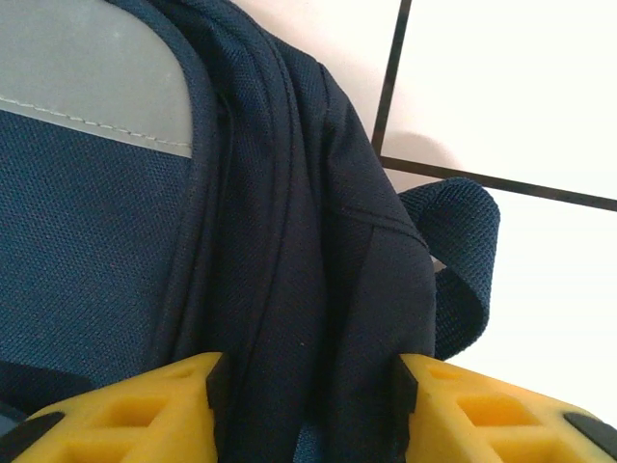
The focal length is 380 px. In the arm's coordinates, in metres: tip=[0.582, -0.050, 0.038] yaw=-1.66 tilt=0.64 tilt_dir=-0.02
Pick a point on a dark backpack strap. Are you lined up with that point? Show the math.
Dark backpack strap: at (463, 261)
Spot straight below the gripper: (312, 372)
Offset right in the picture ≈ 0.039 m
Offset up in the picture ≈ 0.028 m
Picture right, in the arm's axes = (cos(yaw), sin(yaw)) = (cos(-1.66), sin(-1.66)) = (-0.089, -0.996)
Picture up, in the arm's axes = (-sin(yaw), cos(yaw)) = (0.996, -0.089)
Move = offset right * picture right + offset up * picture up = 0.039 * (-0.089, -0.996) + 0.028 * (0.996, -0.089) = (0.024, -0.041) m
Goal = tip + move = (0.582, -0.050) + (0.024, -0.041) = (0.606, -0.091) m
Length of the move = sqrt(0.024^2 + (-0.041)^2) = 0.048 m
Lined up (within 0.02 m)? 0.048 >= 0.02, so no
